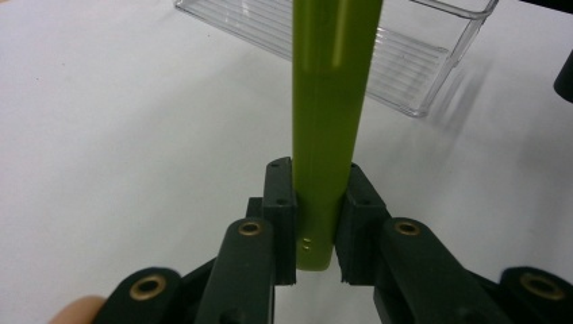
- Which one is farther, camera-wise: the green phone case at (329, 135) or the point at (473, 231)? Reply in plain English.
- Comparing the point at (473, 231) and the green phone case at (329, 135), the more distant object is the point at (473, 231).
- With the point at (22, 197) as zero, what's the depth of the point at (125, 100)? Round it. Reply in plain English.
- From the camera, the point at (125, 100) is more distant than the point at (22, 197) by 0.05 metres.
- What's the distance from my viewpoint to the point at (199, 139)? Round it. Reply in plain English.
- The picture puts the point at (199, 139) at a depth of 0.19 metres.
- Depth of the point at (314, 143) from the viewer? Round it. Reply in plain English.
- In camera coordinates, the point at (314, 143) has a depth of 0.07 metres.
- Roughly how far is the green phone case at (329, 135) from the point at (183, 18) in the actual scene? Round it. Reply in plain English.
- A string stretched from the green phone case at (329, 135) to the point at (183, 18) would measure 0.26 metres.
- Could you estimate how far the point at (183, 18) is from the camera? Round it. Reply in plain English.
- From where the picture was taken, the point at (183, 18) is about 0.27 metres away.
